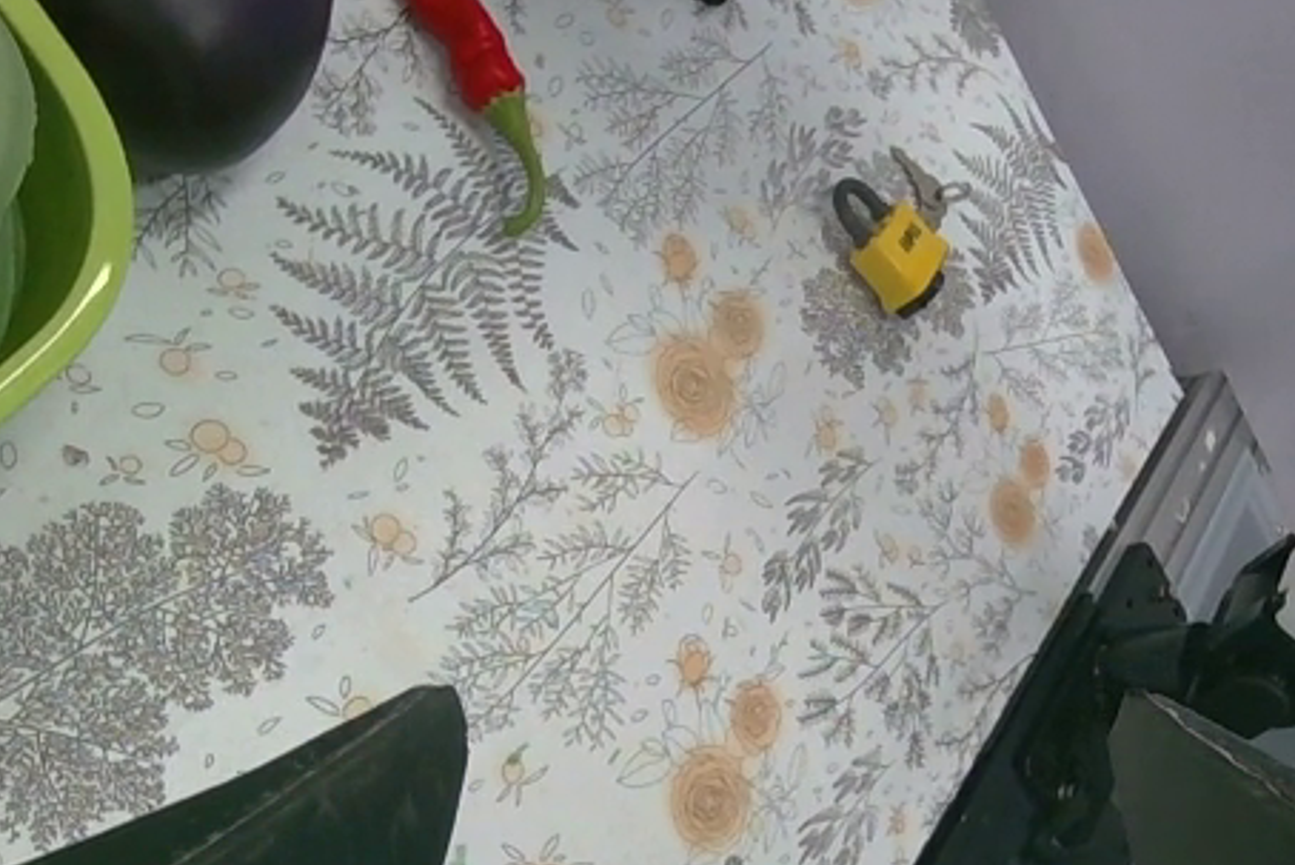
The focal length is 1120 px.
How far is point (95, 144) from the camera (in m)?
0.256
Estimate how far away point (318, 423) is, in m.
0.362
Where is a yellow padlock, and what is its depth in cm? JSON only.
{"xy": [899, 255], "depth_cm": 54.0}
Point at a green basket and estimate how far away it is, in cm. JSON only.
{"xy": [75, 192], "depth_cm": 25.6}
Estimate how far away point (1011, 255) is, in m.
0.655
